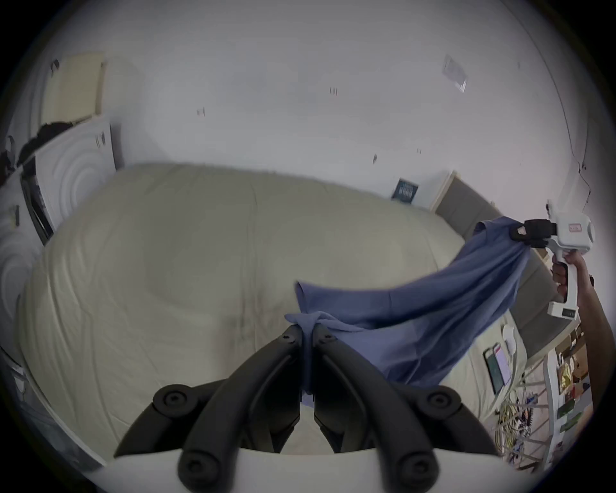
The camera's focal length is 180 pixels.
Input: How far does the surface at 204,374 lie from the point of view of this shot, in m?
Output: About 0.212 m from the camera.
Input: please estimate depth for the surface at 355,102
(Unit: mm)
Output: I'd say 710 mm.
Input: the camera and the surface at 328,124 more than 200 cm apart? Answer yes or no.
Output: No.
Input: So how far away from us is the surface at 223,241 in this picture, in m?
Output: 0.428 m or so.
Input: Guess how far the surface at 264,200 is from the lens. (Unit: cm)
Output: 61.6 cm, roughly.
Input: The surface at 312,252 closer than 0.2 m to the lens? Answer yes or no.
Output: No.
